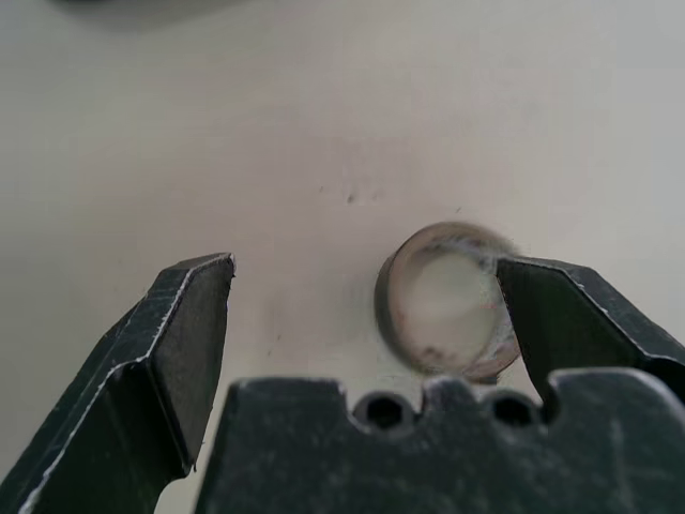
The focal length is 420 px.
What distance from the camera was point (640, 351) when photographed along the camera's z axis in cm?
6.0

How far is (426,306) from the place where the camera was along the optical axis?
0.478ft

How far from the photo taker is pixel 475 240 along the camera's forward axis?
15.6 centimetres

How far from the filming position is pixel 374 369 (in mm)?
145

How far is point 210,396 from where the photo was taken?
7.9 cm

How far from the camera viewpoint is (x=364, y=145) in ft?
0.553

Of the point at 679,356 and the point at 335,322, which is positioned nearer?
the point at 679,356

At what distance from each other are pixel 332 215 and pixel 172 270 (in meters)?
0.087

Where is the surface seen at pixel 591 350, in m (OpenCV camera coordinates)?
(0.043, 0.016, 0.070)

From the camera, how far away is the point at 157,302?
69mm

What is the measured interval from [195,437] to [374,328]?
87 millimetres

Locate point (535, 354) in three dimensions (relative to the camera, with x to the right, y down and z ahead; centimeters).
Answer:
(4.2, 2.1, 8.9)

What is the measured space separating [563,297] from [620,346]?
15mm

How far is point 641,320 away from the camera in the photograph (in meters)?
0.066

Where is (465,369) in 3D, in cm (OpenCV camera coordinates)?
(4.2, 3.8, 13.9)

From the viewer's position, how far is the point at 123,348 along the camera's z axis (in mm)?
60

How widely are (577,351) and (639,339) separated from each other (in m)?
0.013

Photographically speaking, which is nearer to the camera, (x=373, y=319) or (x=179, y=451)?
(x=179, y=451)

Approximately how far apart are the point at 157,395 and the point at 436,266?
0.365ft

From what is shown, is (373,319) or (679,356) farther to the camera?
(373,319)

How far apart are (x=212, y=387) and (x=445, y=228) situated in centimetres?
10.4
